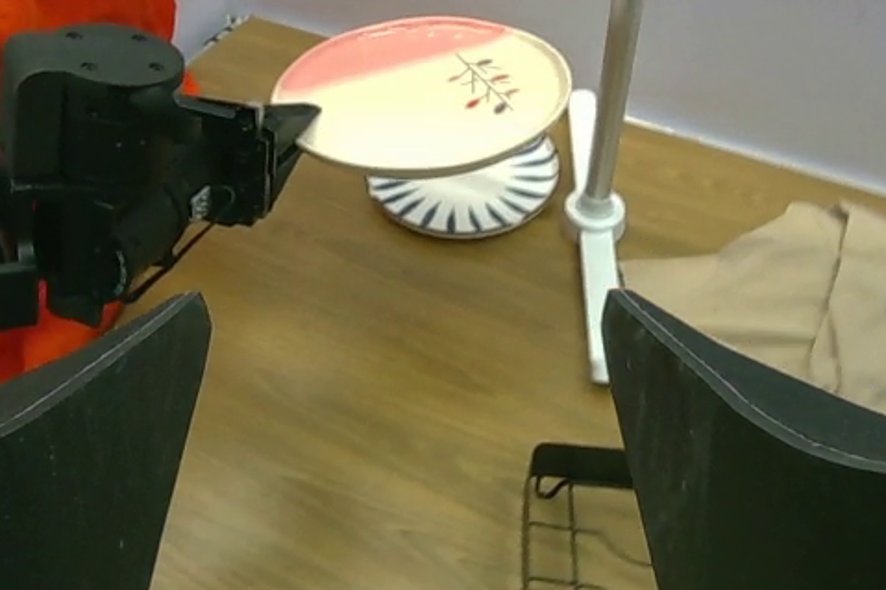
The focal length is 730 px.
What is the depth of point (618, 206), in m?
0.688
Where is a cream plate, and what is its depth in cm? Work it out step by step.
Location: (422, 98)
Opposite edges: (322, 109), (570, 81)
Span in pixels = sqrt((570 - 322)**2 + (109 - 81)**2) = 250 px
Actual span ~ 17.4 cm
Distance from the camera = focal length * actual span / span in pixels = 730 * 17.4 / 250 = 50.8 cm
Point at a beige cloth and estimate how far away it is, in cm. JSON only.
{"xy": [866, 307], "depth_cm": 58.7}
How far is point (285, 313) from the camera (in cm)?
64.3
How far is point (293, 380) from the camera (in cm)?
59.5
